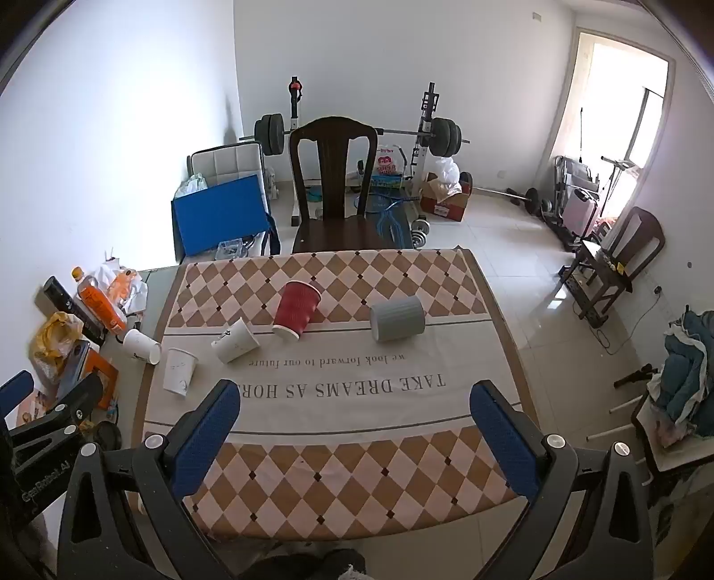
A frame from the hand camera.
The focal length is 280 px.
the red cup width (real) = 8 cm.
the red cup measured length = 13 cm.
